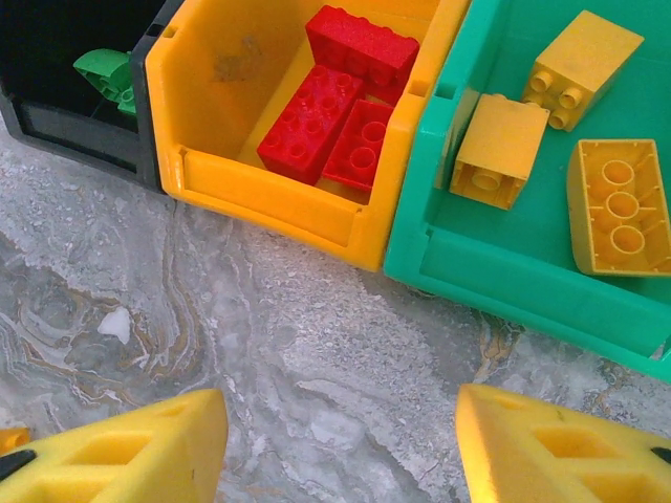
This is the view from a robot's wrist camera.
How far does the green bin at <503, 272> sit to either side of the jaws? (in inches) Reply in plain English. Answer: Lining my fingers up with the green bin at <503, 272> takes a sideways move of 2.5 inches right.
How far ahead of the fingertips, along the gripper's axis, is the green bin at <503, 272>? (in inches) Reply in plain English. Answer: The along-axis distance from the fingertips to the green bin at <503, 272> works out to 2.7 inches.
